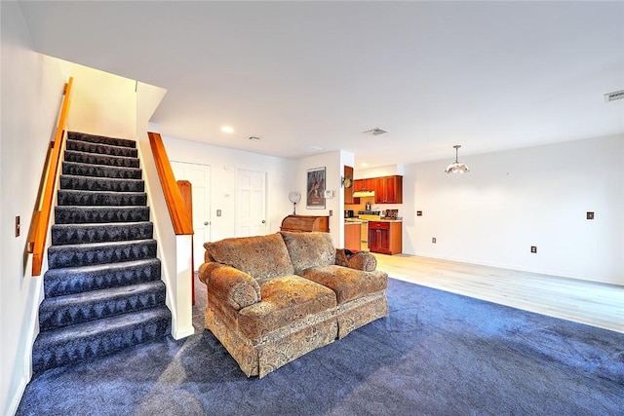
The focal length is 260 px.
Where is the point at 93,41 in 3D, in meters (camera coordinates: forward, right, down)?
(1.86, -1.55, -1.18)

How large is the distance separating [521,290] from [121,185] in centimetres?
569

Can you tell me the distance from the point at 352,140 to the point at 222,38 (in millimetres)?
2917

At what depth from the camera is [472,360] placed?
6.89 feet

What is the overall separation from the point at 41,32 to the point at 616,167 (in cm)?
700

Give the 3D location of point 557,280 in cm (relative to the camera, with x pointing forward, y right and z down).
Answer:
(437, 407, 120)

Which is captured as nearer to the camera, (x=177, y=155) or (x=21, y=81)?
(x=21, y=81)

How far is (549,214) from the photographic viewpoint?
15.5 ft

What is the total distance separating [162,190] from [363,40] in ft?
7.75

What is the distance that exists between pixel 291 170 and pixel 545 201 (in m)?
4.98

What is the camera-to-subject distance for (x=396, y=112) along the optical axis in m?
3.10

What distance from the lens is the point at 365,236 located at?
7242mm

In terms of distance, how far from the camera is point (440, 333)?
2.54 meters

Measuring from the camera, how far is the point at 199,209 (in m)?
4.78

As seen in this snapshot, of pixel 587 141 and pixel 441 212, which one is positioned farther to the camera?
pixel 441 212

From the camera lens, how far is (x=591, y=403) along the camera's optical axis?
1.66m

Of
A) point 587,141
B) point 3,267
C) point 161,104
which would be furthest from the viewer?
point 587,141

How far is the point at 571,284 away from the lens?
4.10 m

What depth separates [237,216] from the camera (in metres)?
5.30

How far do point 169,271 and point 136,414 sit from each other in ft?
3.97

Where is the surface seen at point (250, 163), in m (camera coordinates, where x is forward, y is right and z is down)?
(5.49, -1.29, -0.94)

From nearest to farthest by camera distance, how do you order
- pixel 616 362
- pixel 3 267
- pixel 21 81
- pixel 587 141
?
pixel 3 267 < pixel 21 81 < pixel 616 362 < pixel 587 141

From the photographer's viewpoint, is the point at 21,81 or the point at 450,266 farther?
the point at 450,266
